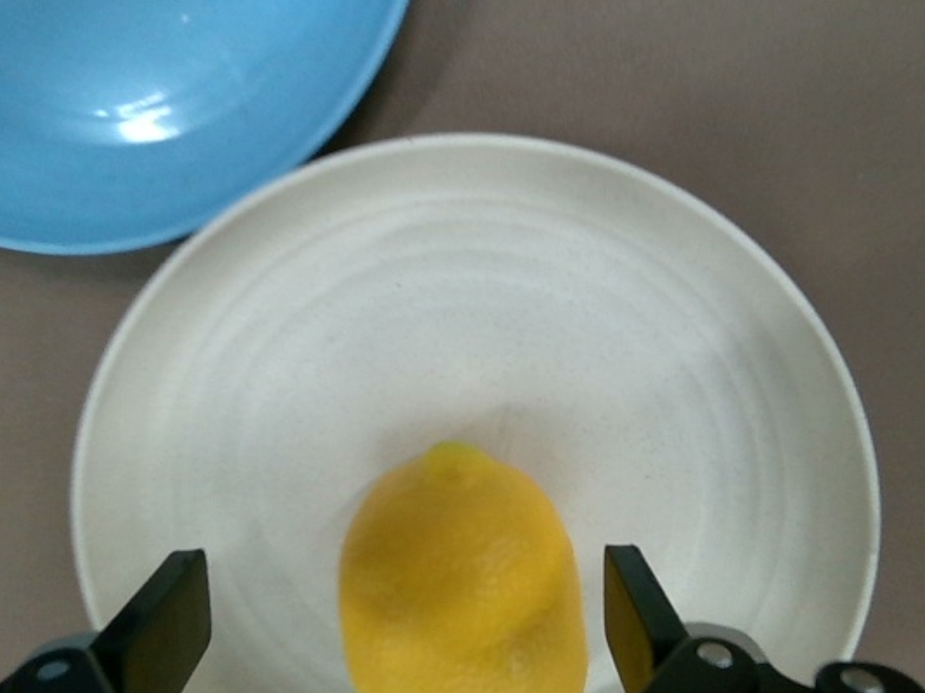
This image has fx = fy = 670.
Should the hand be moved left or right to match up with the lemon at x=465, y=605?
Right.

